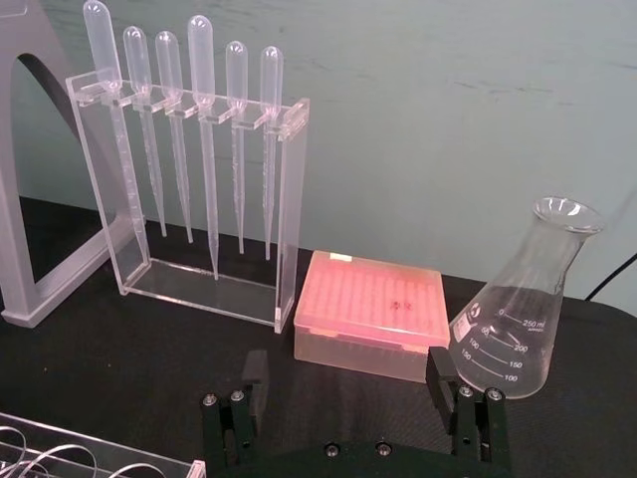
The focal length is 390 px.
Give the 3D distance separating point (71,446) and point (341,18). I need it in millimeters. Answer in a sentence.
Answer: The 3D distance between point (71,446) and point (341,18) comes to 529 mm.
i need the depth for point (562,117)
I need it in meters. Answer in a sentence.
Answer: In this image, the depth of point (562,117) is roughly 0.501 m.
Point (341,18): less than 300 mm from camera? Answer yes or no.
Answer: No.
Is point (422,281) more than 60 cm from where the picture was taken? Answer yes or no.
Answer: No.
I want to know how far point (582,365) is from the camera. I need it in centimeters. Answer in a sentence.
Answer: The distance from the camera to point (582,365) is 30.0 cm.
